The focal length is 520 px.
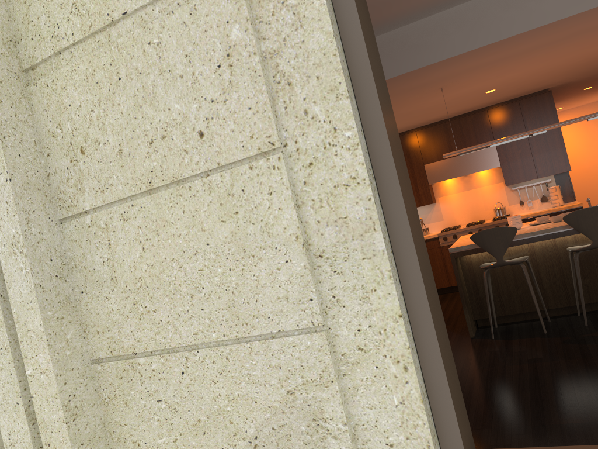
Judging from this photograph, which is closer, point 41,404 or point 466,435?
point 466,435

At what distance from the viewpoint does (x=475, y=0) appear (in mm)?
4397

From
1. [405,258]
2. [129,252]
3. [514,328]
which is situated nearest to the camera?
[405,258]

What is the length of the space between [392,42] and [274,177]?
3621 mm

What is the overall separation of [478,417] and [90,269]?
2620 mm

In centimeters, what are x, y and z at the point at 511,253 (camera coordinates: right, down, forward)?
(214, 29, 523)

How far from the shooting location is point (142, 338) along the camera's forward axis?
1.81 metres

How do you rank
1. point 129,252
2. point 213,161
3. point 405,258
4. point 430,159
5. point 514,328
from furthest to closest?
point 430,159
point 514,328
point 129,252
point 213,161
point 405,258

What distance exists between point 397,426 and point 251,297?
56cm

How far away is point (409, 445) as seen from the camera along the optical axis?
57.1 inches

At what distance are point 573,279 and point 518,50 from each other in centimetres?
224

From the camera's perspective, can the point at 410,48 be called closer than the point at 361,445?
No

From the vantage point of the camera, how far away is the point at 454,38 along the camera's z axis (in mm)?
4486

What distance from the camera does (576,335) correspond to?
4452mm

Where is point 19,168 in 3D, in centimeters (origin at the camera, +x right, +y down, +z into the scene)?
(-99, -20, 184)

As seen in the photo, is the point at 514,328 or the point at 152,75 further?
the point at 514,328

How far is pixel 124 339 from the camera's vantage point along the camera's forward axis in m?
1.84

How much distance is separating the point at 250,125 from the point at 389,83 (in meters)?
3.65

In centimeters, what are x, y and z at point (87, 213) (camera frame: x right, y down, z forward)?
(-77, -4, 188)

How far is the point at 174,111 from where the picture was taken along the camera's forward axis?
1660 mm

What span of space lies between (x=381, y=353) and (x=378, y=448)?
0.92 ft

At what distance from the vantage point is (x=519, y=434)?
296 cm

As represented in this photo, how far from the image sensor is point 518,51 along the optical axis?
4.86 meters
